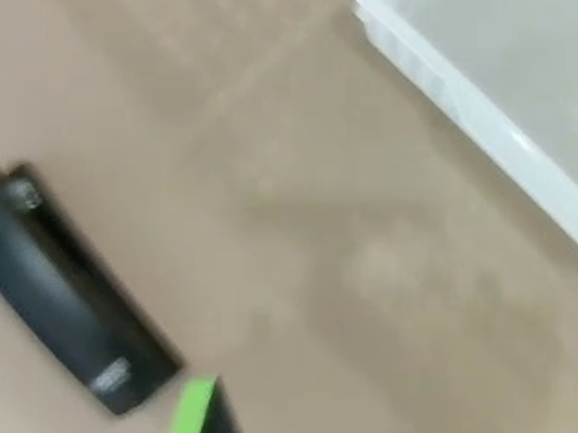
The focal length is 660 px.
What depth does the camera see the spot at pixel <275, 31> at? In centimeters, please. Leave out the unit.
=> 28.5
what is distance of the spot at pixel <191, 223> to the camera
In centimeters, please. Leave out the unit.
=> 28.3
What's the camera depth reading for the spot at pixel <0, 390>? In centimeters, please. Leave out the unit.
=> 28.7
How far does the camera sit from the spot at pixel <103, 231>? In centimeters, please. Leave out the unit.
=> 28.7
